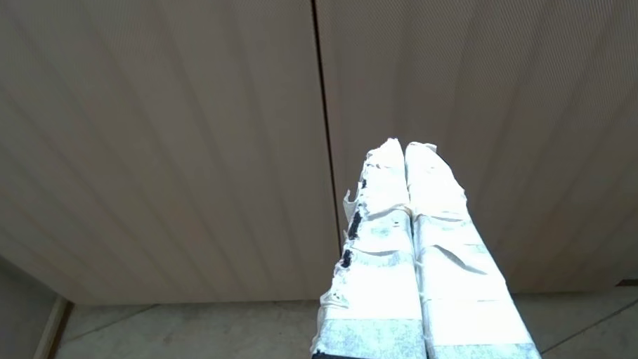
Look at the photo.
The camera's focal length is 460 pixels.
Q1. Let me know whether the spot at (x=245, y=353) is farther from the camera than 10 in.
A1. yes

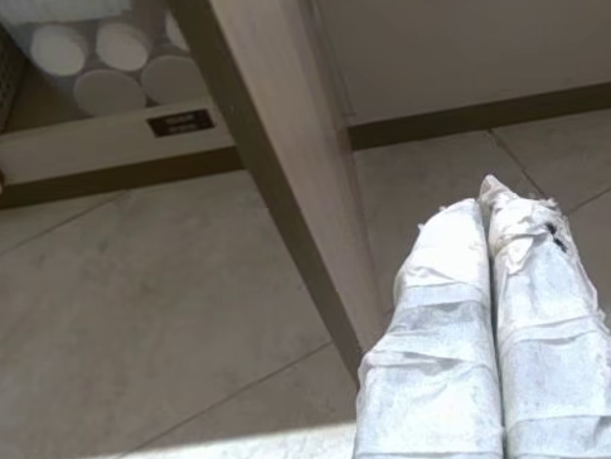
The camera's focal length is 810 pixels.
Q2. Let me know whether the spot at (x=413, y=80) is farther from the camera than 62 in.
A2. no

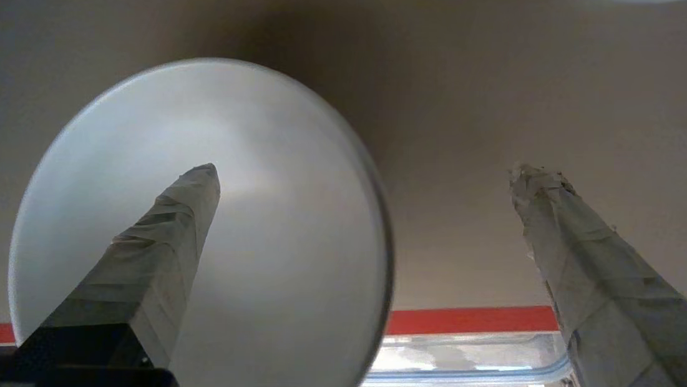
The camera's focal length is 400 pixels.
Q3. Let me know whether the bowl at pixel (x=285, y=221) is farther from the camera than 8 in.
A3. no

